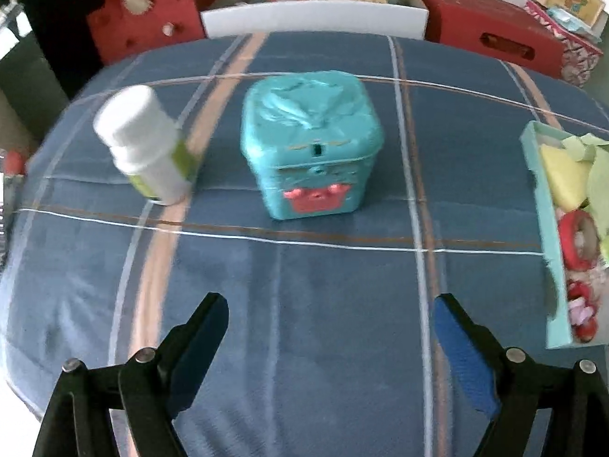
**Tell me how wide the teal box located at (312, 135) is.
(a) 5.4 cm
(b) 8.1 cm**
b

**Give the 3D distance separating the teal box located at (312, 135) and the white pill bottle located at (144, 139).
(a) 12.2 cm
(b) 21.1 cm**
a

